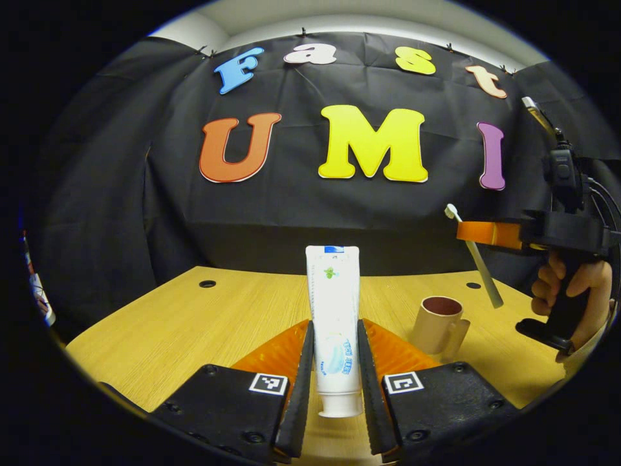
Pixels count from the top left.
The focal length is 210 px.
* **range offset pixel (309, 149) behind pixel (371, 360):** 51.6 cm.
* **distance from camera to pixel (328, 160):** 59.2 cm.
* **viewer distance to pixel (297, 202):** 61.2 cm.
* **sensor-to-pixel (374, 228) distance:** 59.9 cm.
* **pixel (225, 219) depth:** 62.2 cm.
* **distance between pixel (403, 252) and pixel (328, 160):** 40.6 cm.
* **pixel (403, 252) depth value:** 61.0 cm.
